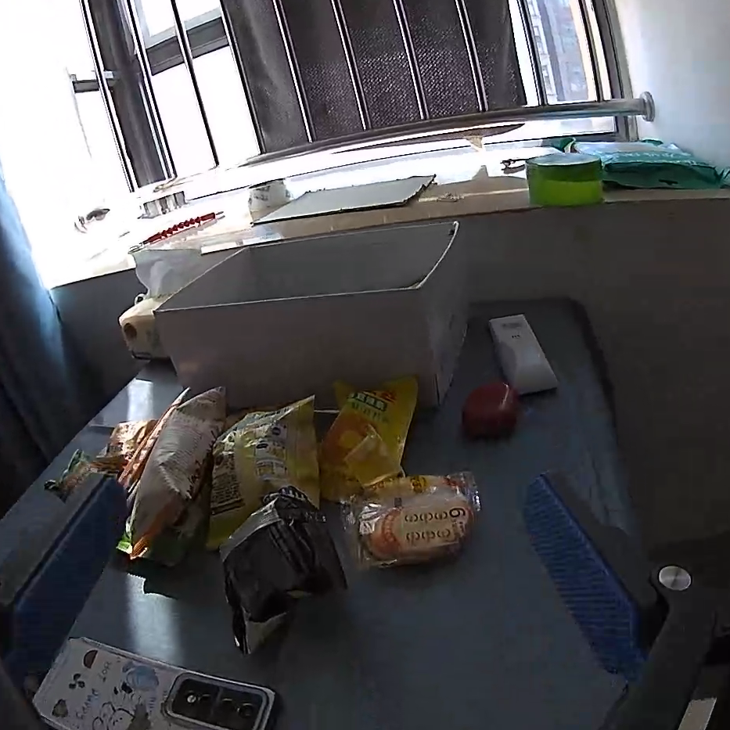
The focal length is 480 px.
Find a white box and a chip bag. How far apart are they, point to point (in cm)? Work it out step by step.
White box: at (287, 318), depth: about 43.2 cm
Chip bag: at (365, 442), depth: about 35.7 cm
Offset across the image: about 11.5 cm
Depth offset = 43.2 - 35.7 = 7.5 cm
Distance = sqrt(offset across the image^2 + depth offset^2) = sqrt(11.5^2 + 7.5^2) = 13.7 cm
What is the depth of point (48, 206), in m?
0.833
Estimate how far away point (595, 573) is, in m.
0.069
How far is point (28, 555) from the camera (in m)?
0.074
